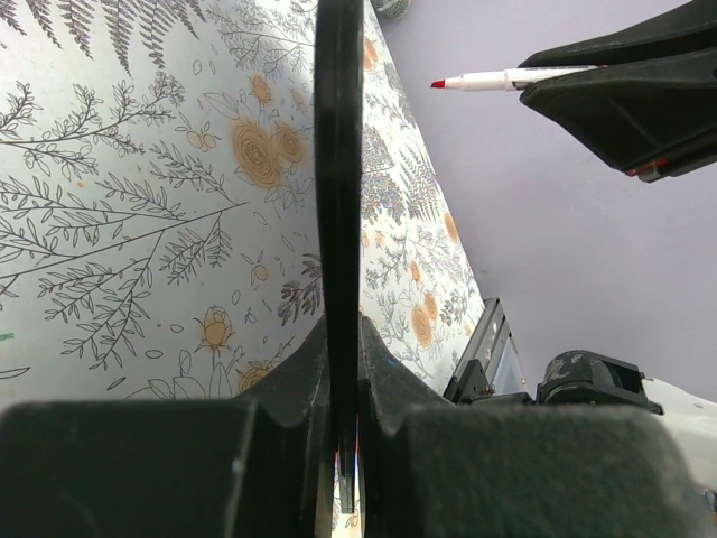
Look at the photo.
the whiteboard at pixel (338, 168) camera distance (cm):
6
depth to pixel (194, 497) (cm):
3
est. distance the whiteboard at pixel (338, 168) to the marker at pixel (493, 79) (cm):
18
depth reading for the marker at pixel (493, 79) (cm):
21
pixel (39, 128) depth from viewpoint (cm):
16
distance from pixel (263, 47) to pixel (194, 497) (cm):
33
pixel (585, 319) z-depth (cm):
62
